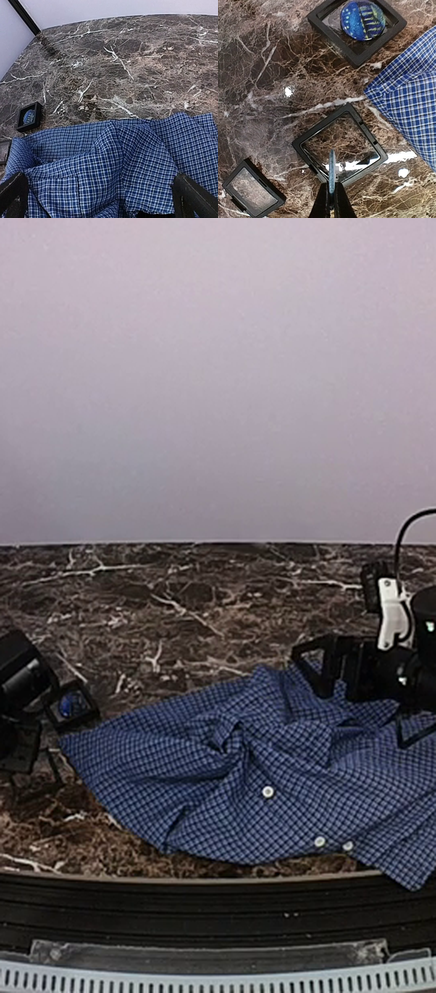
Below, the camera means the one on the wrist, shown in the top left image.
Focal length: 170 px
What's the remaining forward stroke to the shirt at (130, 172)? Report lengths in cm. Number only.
8.7
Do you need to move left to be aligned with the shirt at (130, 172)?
No.
